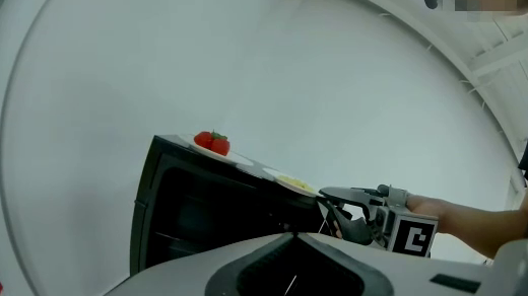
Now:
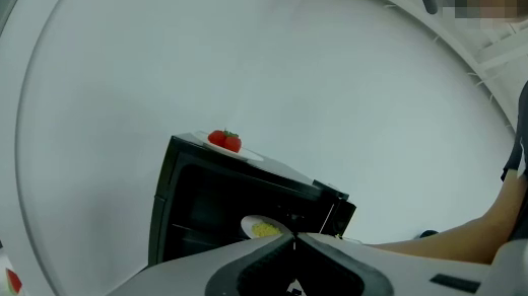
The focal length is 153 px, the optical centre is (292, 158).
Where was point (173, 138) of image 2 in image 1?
[155, 138]
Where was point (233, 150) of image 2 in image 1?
[220, 153]
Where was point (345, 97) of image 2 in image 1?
[339, 103]
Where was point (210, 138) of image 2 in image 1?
[196, 139]
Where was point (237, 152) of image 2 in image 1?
[225, 155]
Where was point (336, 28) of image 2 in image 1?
[332, 35]
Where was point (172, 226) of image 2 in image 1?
[154, 234]
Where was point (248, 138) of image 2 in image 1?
[239, 142]
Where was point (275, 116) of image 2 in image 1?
[268, 120]
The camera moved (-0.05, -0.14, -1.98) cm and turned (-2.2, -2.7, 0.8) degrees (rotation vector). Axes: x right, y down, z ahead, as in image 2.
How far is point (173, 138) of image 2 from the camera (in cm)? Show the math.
Match in image 1: (155, 138)
Lens distortion: too large to triangulate
Depth by eye ≈ 20.5 cm
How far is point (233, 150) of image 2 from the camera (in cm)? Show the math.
Match in image 1: (220, 153)
Lens distortion: small
Corrected for the turn = (220, 153) rotated by (2.2, 2.7, -0.8) degrees = (228, 148)
Parallax in x = 228 - 233 = -5 px, too small to triangulate
Depth by eye ≈ 26.2 cm
